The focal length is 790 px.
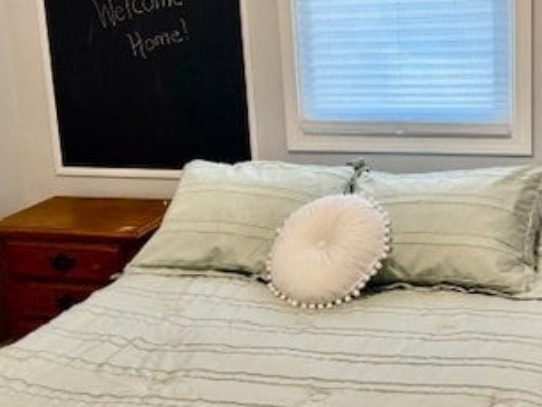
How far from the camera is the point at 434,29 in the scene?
2690 millimetres

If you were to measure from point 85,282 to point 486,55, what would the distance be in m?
1.65

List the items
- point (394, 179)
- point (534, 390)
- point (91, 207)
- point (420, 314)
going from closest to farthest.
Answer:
point (534, 390)
point (420, 314)
point (394, 179)
point (91, 207)

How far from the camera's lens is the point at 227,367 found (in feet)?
6.40

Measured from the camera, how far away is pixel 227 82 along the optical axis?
3061 mm

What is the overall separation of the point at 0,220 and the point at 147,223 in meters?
0.74

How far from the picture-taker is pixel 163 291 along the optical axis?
246 cm

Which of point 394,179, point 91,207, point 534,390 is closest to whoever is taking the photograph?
point 534,390

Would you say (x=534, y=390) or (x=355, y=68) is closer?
(x=534, y=390)

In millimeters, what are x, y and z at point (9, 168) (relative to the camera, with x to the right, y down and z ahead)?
(-1089, -153, 3518)

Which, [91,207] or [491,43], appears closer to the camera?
[491,43]

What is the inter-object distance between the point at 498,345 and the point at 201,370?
71 cm

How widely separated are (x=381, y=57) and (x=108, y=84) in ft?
3.77

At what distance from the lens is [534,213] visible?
236 centimetres

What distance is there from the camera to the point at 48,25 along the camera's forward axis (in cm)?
335

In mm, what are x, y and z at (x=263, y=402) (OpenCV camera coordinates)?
(-13, 427, 1765)

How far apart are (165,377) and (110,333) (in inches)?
12.5

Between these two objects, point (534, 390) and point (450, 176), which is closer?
point (534, 390)

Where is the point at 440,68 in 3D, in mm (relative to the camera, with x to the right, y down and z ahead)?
(593, -475, 2718)

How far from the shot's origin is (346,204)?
2.35 meters

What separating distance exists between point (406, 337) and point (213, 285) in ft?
2.28

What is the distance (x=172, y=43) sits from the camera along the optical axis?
10.2 feet

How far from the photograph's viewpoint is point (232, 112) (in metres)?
3.09
